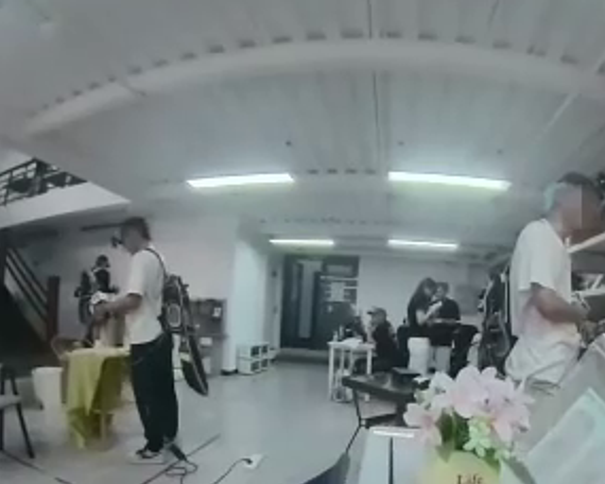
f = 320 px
Camera-to-point at <595, 262> range? No need to be exact.
=> 2.4 meters
Quick one: depth of the point at <130, 122>? No need to be exact.
=> 3.2 meters
Which is more close to camera, the point at <198, 100> or the point at <268, 230>?
=> the point at <198, 100>
Compare the depth of the point at <296, 446> and the point at <232, 415>; which is closer to the camera?
=> the point at <296, 446>
how far apart the point at <130, 122> and the point at <232, 415>
No need to be exact.
=> 3.1 meters
